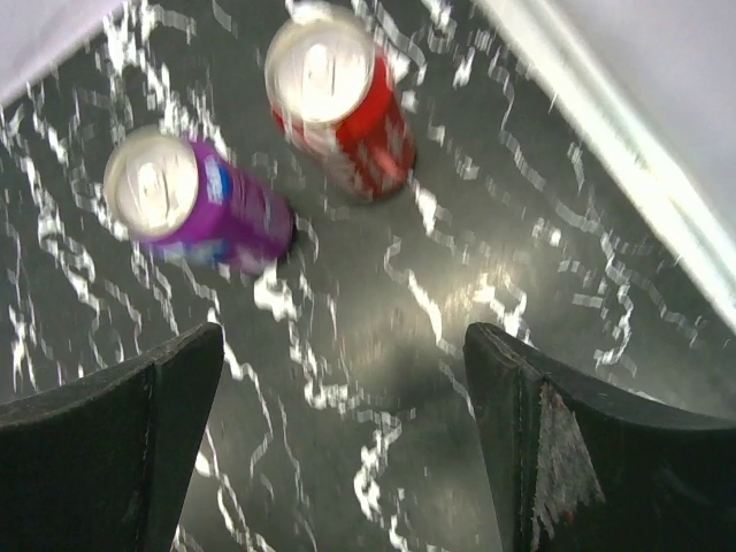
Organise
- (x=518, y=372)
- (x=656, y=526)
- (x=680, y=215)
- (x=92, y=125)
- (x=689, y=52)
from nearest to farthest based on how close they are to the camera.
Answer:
1. (x=656, y=526)
2. (x=518, y=372)
3. (x=689, y=52)
4. (x=680, y=215)
5. (x=92, y=125)

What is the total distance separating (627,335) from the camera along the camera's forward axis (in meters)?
0.28

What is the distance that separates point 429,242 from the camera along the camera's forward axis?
30.7cm

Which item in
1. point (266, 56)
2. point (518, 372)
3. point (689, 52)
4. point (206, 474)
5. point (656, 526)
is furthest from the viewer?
point (266, 56)

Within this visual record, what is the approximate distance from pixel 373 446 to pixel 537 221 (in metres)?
0.18

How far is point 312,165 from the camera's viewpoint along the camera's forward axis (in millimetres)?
332

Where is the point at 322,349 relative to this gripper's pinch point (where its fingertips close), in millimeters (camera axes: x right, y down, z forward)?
(-24, 31, 166)

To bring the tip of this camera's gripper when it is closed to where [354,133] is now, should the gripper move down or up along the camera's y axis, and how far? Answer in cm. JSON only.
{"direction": "up", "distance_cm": 8.7}

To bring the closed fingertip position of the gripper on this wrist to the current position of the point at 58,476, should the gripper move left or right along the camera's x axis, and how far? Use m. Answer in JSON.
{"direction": "left", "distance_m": 0.039}

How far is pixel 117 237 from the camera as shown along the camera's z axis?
1.186 ft

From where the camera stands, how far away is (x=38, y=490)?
64mm

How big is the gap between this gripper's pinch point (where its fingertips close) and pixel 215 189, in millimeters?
122

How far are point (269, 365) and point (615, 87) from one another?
1.020ft

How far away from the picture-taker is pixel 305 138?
8.72 inches

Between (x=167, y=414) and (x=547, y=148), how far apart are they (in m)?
0.28

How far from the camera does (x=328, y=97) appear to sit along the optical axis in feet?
0.69

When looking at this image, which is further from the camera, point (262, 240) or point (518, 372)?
point (262, 240)

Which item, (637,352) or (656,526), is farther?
(637,352)

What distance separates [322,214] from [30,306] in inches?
10.32

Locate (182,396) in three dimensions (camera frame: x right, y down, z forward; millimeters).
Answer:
(-48, 30, 117)

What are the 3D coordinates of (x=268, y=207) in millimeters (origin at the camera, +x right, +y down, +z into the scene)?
(-63, -46, 284)

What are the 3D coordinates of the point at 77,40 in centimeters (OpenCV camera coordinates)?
(-25.5, -21.0, 39.2)

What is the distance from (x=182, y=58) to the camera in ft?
1.20

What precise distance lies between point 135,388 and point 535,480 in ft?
0.28

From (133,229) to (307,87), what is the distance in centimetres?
11.1

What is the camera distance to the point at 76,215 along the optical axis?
372 millimetres

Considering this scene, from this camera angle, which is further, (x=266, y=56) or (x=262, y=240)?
(x=266, y=56)
